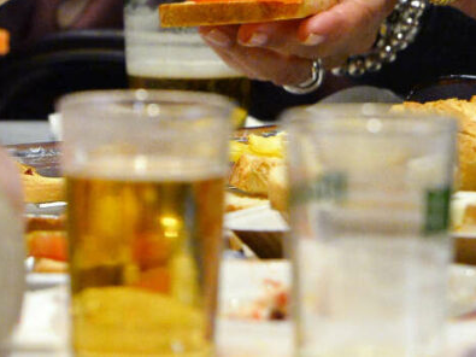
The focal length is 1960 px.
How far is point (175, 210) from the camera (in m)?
0.803
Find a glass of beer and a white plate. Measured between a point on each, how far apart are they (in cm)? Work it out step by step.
Glass of beer: at (144, 217), depth ≈ 80.2 cm
White plate: at (462, 334), depth ≈ 79.1 cm
Offset across the image ≈ 13.6 cm
Depth offset = 80.2 - 79.1 = 1.1 cm
Straight-line distance = sqrt(offset across the image^2 + depth offset^2) = sqrt(13.6^2 + 1.1^2) = 13.6 cm
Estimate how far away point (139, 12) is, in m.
1.601
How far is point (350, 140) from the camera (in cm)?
78.0
